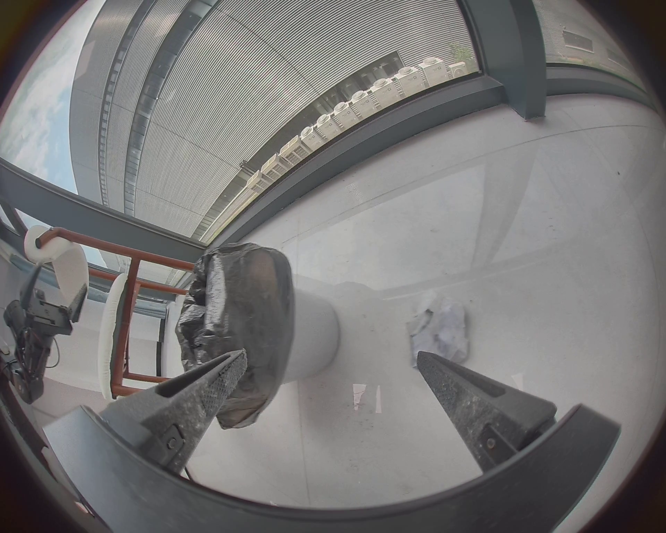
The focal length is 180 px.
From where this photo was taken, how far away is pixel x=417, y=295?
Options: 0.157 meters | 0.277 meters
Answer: 0.277 meters
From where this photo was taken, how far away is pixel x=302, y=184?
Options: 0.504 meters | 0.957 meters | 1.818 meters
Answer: 0.504 meters
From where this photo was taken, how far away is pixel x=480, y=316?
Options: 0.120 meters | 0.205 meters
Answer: 0.205 meters
